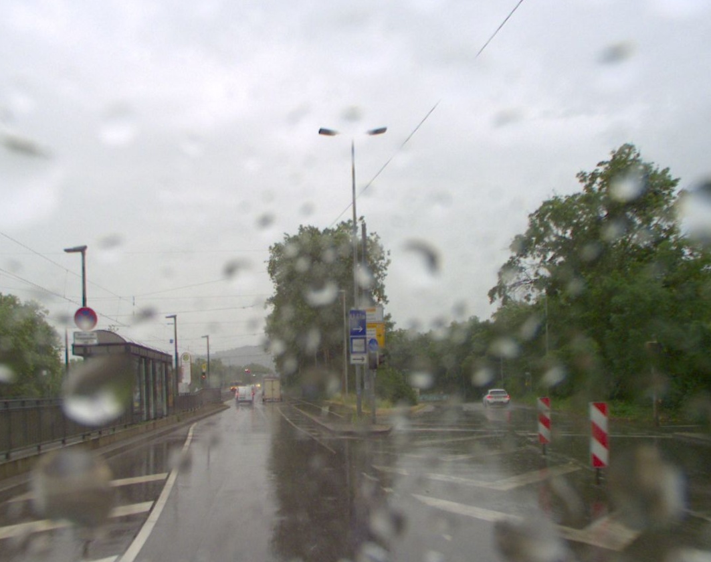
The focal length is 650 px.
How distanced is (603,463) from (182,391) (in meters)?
24.6

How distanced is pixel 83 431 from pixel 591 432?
10.4 metres

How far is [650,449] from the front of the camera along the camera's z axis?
1033 centimetres

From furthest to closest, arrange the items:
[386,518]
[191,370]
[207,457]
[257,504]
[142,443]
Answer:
[207,457] > [386,518] > [191,370] > [142,443] > [257,504]

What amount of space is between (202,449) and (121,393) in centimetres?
3672

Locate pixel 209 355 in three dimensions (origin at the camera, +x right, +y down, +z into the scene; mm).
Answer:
(-10585, 5217, 44777)

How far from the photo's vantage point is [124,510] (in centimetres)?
770

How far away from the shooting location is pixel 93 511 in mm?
7467

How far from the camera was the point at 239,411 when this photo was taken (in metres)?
61.9

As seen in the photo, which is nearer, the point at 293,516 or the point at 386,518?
the point at 293,516

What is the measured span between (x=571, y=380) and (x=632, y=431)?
33.1 m

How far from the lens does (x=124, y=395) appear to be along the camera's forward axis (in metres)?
19.5

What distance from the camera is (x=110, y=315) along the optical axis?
15457 mm

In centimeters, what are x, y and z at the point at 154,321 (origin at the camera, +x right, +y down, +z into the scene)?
(-511, 100, 1575)

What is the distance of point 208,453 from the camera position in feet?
177

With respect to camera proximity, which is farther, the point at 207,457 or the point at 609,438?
the point at 207,457

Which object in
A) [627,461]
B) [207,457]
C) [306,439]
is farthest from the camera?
[207,457]

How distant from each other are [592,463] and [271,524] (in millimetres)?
5752

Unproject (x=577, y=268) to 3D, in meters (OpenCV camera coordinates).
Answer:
(11.06, -0.35, 36.39)

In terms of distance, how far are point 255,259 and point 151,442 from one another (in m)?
7.40

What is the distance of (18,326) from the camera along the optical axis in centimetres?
6436

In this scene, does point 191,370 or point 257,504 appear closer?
point 257,504

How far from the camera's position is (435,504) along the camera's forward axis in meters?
8.43
